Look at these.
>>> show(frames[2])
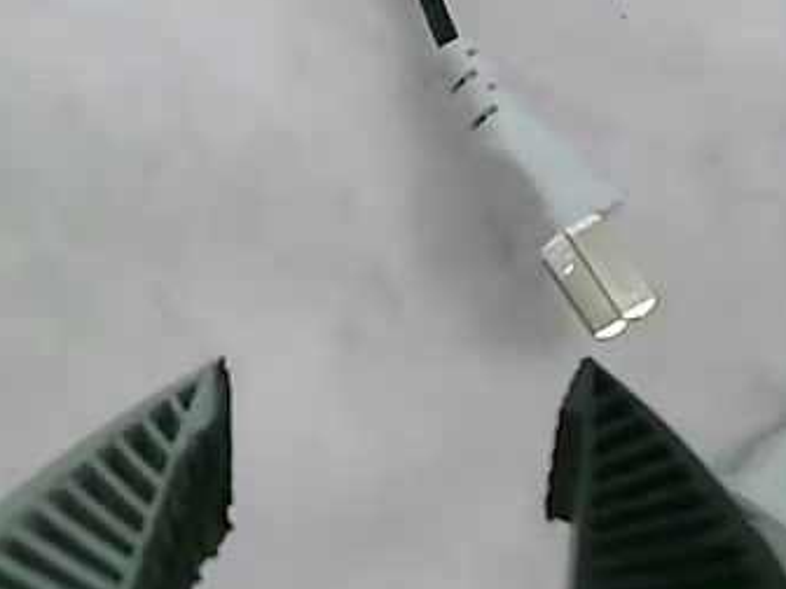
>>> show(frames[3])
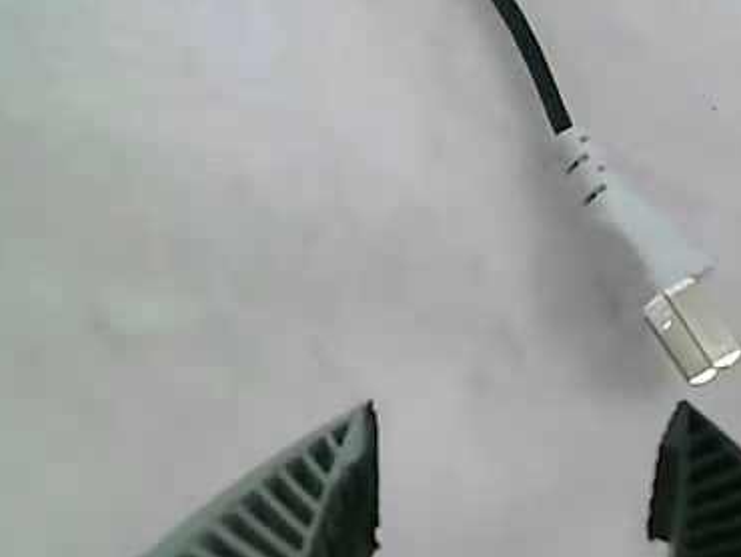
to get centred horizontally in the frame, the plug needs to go left.
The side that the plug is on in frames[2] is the right.
